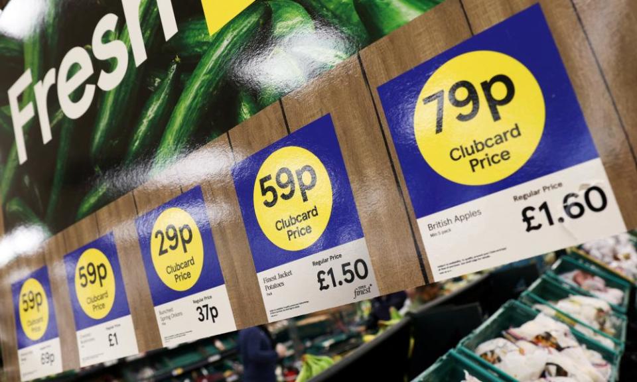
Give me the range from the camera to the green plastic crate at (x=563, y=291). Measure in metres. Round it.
about 2.3 metres
